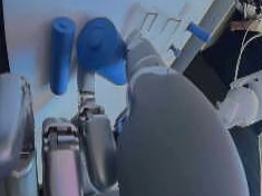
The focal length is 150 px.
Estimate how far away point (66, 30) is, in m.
0.079
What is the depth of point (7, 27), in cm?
6.3
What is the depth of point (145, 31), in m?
0.144
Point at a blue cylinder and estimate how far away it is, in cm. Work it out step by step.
Position in the image: (60, 51)
Edges: (55, 93), (64, 17)
Span in pixels = sqrt((64 - 55)**2 + (93 - 17)**2) = 77 px
Actual span ~ 4.7 cm
Distance = focal length * actual span / span in pixels = 150 * 4.7 / 77 = 9.2 cm
